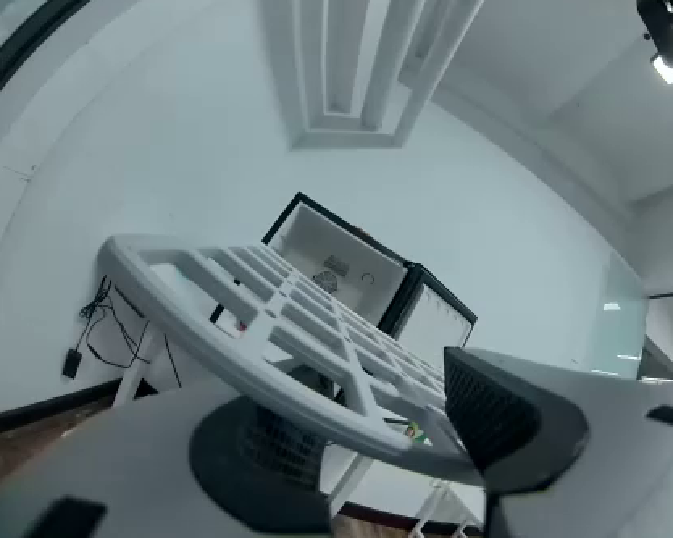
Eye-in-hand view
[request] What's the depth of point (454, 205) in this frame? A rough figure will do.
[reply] 1.3 meters
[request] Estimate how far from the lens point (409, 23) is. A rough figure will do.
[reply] 0.6 meters
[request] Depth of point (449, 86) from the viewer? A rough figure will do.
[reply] 1.4 meters
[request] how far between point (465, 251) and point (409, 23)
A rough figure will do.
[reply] 1.2 meters
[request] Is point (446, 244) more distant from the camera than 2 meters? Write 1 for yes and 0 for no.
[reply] 0
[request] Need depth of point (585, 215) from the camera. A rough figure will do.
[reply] 1.4 meters
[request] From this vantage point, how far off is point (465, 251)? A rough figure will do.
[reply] 1.3 meters
